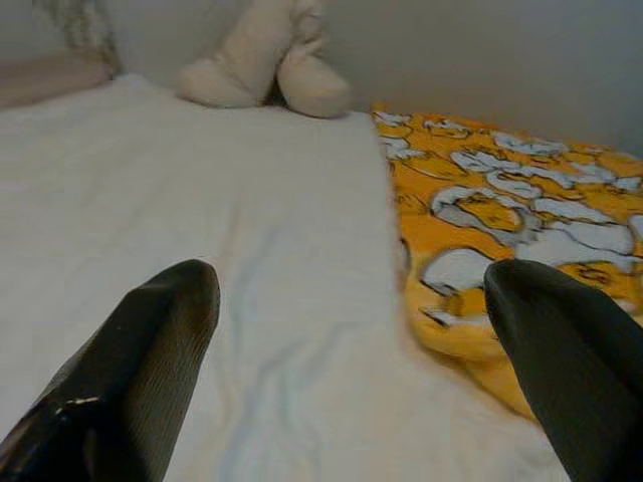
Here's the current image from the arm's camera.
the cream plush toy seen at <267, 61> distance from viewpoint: 105.0 centimetres.
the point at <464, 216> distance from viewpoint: 62.0 centimetres.
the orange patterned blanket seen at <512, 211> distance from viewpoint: 66.4 centimetres.
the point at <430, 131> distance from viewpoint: 103.5 centimetres.
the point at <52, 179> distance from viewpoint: 58.3 centimetres.
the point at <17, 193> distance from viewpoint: 53.2 centimetres.
